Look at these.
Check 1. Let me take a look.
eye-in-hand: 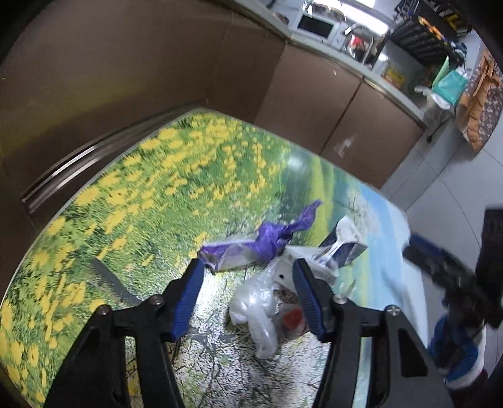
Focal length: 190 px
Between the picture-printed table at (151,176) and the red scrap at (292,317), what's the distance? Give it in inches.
8.7 inches

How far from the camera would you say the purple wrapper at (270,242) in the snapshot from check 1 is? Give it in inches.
7.0 inches

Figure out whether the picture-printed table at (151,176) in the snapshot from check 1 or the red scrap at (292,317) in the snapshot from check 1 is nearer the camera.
the red scrap

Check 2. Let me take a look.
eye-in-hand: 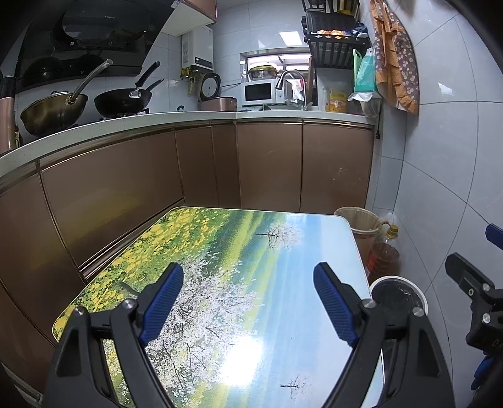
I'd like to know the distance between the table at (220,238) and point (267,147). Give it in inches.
35.7 inches

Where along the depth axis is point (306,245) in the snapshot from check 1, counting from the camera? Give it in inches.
8.9 inches

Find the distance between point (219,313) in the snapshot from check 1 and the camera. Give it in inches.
5.8 inches

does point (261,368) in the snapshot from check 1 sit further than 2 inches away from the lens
yes

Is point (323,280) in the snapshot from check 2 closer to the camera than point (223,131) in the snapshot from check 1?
yes

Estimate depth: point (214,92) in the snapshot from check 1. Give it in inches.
21.6 inches

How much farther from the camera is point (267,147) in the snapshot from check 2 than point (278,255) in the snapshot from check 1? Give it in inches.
40.5 inches

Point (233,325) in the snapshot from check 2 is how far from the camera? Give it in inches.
10.2 inches

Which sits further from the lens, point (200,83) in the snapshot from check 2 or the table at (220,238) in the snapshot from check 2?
point (200,83) in the snapshot from check 2

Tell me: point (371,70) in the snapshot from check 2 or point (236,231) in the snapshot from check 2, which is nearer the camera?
point (236,231) in the snapshot from check 2

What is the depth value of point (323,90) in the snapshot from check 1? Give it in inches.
33.0 inches

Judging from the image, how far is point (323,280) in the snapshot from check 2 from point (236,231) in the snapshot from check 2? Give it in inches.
16.5 inches

